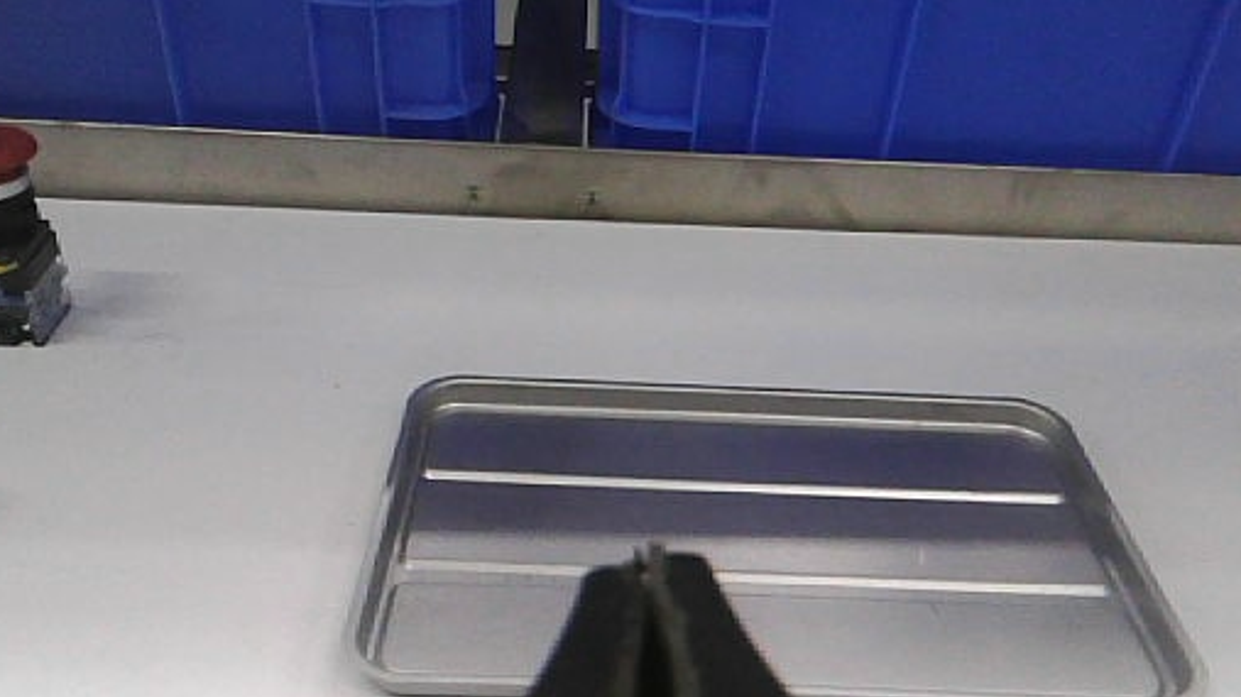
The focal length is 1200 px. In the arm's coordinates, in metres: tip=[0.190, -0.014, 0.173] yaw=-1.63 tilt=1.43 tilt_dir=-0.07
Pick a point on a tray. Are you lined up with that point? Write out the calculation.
Tray: pixel (919, 556)
Where the gripper would land if lowered straight down: below the picture
Error right in the picture: about 0.092 m
Error up in the picture: about 0.211 m
Picture right, in the arm's axes = (cos(yaw), sin(yaw)) = (cos(-1.63), sin(-1.63)) = (-0.059, -0.998)
Picture up, in the arm's axes = (-sin(yaw), cos(yaw)) = (0.998, -0.059)
Move = error right * picture right + error up * picture up = 0.092 * (-0.059, -0.998) + 0.211 * (0.998, -0.059) = (0.205, -0.104) m
Goal = tip + move = (0.190, -0.014) + (0.205, -0.104) = (0.395, -0.118) m
Length of the move = sqrt(0.205^2 + (-0.104)^2) = 0.230 m
Lined up (within 0.02 m)? 0.230 >= 0.02, so no
